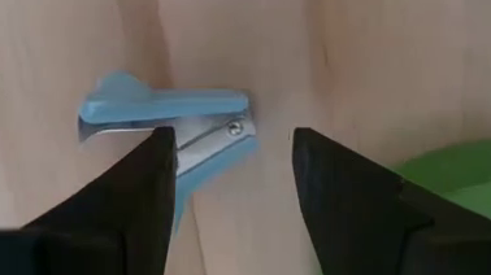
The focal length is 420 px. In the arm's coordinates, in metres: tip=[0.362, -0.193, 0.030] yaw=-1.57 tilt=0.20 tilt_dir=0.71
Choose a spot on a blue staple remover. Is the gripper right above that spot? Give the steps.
Blue staple remover: at (168, 114)
Spot straight below the gripper: (242, 118)
Gap right in the picture ≈ -0.022 m
Gap up in the picture ≈ 0.004 m
Picture right, in the arm's axes = (cos(yaw), sin(yaw)) = (cos(-1.57), sin(-1.57)) = (0.001, -1.000)
Picture up, in the arm's axes = (-sin(yaw), cos(yaw)) = (1.000, 0.001)
Move = gap right × picture right + gap up × picture up = -0.022 × (0.001, -1.000) + 0.004 × (1.000, 0.001) = (0.004, 0.022) m
Target = tip + move = (0.362, -0.193) + (0.004, 0.022) = (0.366, -0.171) m
Distance to move = √(0.004² + 0.022²) = 0.022 m
Lined up (within 0.02 m)? 0.022 ≥ 0.02, so no
